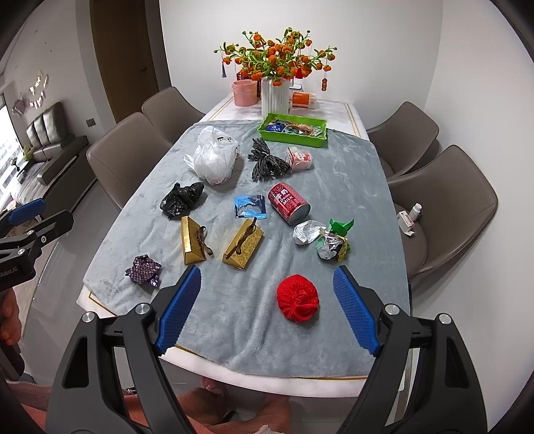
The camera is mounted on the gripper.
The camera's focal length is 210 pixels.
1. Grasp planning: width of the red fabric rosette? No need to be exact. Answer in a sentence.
My estimate is 3 in.
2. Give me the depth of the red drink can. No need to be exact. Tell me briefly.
Roughly 18 in.
